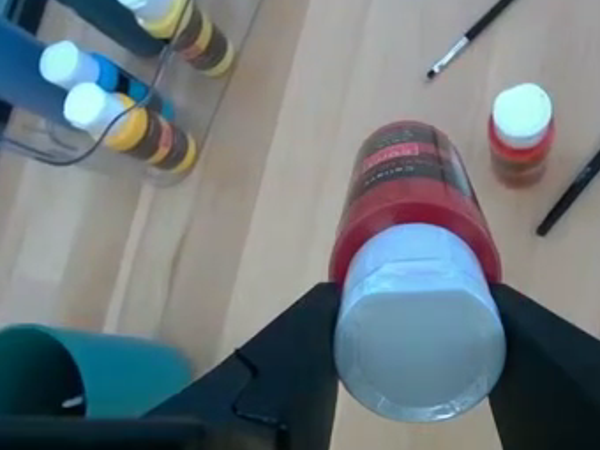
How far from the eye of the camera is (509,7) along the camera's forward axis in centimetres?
36.7

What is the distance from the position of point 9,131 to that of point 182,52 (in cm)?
18.7

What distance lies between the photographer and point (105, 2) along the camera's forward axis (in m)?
0.383

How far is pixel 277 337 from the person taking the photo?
3.17 inches

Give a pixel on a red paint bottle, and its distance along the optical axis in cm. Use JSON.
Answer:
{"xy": [412, 221], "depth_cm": 10.7}

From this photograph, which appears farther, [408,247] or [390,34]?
[390,34]

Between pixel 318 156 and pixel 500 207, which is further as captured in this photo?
pixel 318 156

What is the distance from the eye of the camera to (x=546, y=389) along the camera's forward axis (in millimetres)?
73

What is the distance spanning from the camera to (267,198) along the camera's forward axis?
0.404 metres

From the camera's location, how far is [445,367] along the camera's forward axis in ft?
0.287

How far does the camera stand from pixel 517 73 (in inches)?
14.12

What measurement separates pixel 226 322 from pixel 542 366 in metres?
0.339

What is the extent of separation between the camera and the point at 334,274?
110 millimetres

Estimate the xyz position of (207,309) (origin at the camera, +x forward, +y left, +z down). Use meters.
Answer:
(0.406, 0.063, 0.058)

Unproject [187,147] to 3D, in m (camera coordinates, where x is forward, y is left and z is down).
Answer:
(0.414, 0.079, -0.056)

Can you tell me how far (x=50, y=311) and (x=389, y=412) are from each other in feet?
1.351

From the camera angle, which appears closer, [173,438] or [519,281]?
[173,438]

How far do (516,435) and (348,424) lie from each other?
29.2cm
